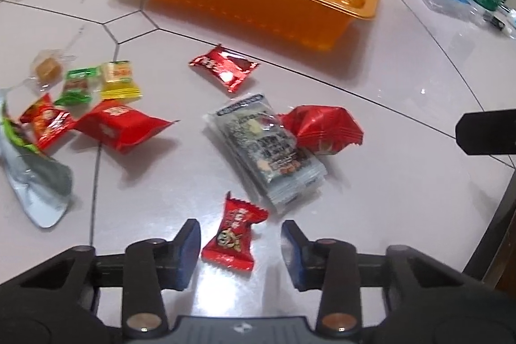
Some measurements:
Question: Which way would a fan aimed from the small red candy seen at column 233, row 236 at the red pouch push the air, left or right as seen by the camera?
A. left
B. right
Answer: B

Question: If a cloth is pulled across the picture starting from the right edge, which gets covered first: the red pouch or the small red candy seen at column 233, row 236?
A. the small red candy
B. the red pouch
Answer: B

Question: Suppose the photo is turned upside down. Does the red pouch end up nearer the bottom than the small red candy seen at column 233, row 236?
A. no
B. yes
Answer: B

